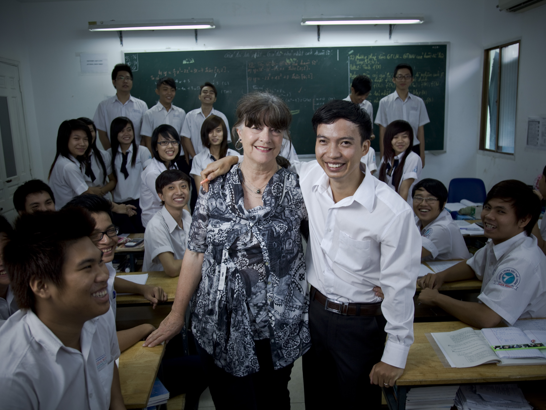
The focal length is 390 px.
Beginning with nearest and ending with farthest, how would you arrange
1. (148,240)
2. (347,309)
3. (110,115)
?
(347,309)
(148,240)
(110,115)

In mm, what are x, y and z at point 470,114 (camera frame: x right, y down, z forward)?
(2844, -1307, 5592)

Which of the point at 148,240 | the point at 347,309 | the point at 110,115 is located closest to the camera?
the point at 347,309

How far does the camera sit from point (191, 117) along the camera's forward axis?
514cm

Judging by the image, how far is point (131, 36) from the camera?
5.30 metres

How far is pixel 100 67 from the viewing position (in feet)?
17.6

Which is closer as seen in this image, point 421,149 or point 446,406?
point 446,406

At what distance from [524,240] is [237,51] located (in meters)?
4.51

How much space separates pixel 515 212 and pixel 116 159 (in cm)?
373

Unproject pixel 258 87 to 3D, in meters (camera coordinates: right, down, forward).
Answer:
(-0.21, -1.65, 5.46)

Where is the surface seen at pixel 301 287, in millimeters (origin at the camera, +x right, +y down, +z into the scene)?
(107, 311, 1477)

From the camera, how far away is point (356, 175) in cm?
142

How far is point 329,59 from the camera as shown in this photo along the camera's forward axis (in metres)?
5.40

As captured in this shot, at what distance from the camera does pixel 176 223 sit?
102 inches

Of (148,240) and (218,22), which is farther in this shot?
(218,22)

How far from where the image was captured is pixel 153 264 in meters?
2.59

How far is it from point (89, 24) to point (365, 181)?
516 cm

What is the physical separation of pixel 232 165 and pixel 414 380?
1.06 metres

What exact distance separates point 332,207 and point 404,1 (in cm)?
497

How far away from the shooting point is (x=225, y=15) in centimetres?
526

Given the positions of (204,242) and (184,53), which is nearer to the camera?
(204,242)

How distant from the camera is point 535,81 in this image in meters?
4.39

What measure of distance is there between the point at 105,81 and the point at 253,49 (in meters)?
2.10
